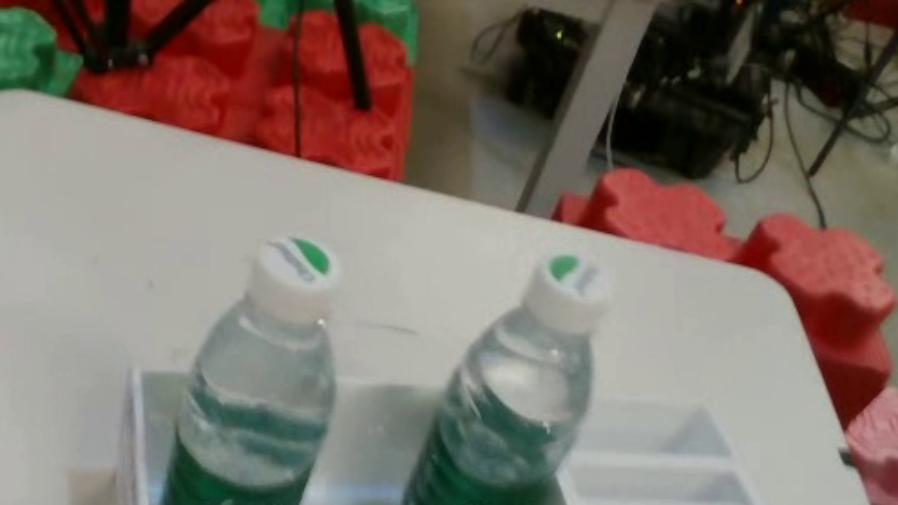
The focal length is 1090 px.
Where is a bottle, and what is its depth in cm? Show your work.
Location: (259, 391)
Edges: (184, 400), (321, 445)
Size in pixels = sqrt((321 - 184)^2 + (445 - 400)^2) = 144 px
True size: about 5.7 cm
Depth = focal length * true size / size in pixels = 1090 * 5.7 / 144 = 43.1 cm
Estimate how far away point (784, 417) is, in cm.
71.2
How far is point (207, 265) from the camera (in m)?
0.68
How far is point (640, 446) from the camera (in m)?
0.58
